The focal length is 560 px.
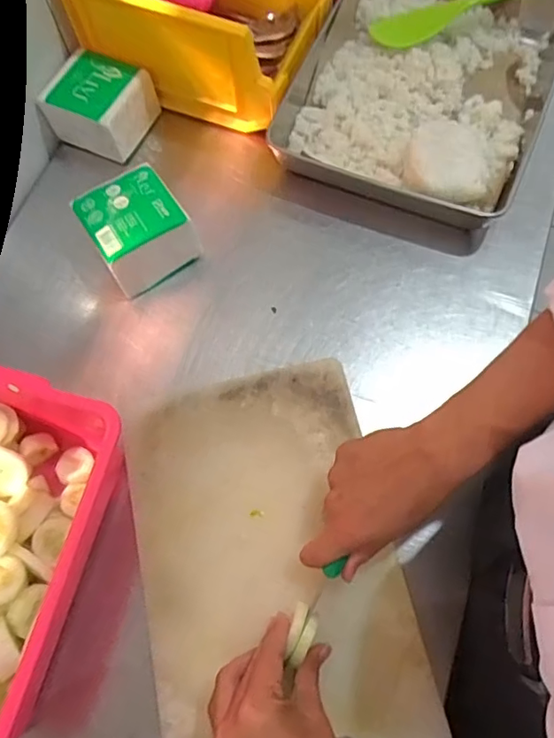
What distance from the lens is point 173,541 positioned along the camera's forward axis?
0.505m

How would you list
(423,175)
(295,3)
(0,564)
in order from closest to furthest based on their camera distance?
1. (0,564)
2. (423,175)
3. (295,3)

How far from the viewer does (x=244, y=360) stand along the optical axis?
588 millimetres

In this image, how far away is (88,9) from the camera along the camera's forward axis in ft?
2.123

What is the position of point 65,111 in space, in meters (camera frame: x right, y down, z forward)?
(-0.245, -0.298, 0.643)

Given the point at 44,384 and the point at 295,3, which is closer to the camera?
the point at 44,384

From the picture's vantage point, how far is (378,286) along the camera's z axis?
0.616 metres

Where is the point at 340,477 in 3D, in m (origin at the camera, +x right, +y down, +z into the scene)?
(0.052, 0.089, 0.456)

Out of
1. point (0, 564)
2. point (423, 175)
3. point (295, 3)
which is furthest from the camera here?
point (295, 3)

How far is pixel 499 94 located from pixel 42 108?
0.556 meters

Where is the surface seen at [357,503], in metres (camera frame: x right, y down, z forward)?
(0.063, 0.106, 0.434)

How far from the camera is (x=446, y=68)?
0.695m

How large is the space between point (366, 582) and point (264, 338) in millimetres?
263

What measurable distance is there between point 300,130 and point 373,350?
292mm

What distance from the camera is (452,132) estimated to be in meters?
0.632

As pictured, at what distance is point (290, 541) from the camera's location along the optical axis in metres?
0.508

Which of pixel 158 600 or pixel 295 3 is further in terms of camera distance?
pixel 295 3

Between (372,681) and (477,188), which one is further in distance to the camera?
(477,188)

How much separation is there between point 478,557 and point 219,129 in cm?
58.1

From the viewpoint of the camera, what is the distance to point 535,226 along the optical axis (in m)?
0.631

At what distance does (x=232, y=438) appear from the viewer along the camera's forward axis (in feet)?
1.767

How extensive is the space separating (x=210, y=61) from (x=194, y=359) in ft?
1.166

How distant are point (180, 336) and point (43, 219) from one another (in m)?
0.252
